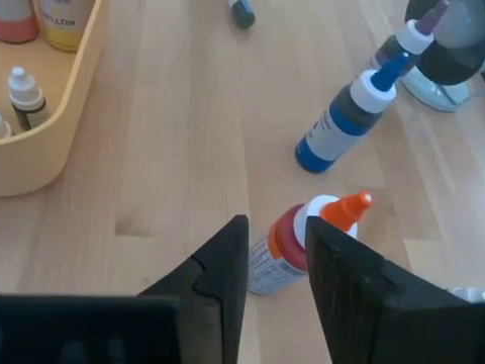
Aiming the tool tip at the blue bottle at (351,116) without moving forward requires 0.061m to the right and 0.019m up.
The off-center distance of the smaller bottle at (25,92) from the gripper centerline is 0.140m to the left.
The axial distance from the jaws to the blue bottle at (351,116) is 0.131m.
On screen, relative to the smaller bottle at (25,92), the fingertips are lower.
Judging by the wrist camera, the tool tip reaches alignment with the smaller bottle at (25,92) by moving up.
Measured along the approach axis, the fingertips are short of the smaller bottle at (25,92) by 0.102m.
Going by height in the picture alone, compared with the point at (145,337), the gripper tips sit higher.
